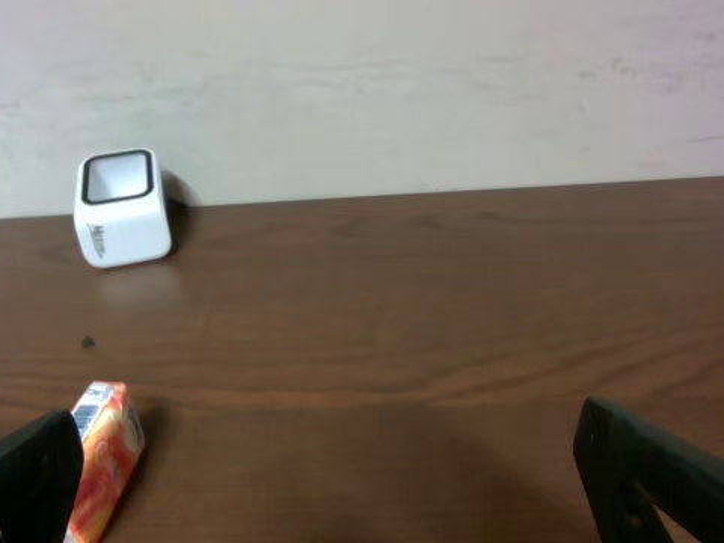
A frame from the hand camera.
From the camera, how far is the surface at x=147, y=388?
I'd estimate 33.0 centimetres.

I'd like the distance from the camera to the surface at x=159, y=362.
About 35.3 centimetres from the camera.

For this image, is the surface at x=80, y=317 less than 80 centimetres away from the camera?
yes

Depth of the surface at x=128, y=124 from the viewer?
About 53.4 centimetres from the camera.

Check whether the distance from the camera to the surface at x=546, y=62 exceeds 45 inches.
no

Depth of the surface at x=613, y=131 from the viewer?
It's roughly 56.8 centimetres from the lens.

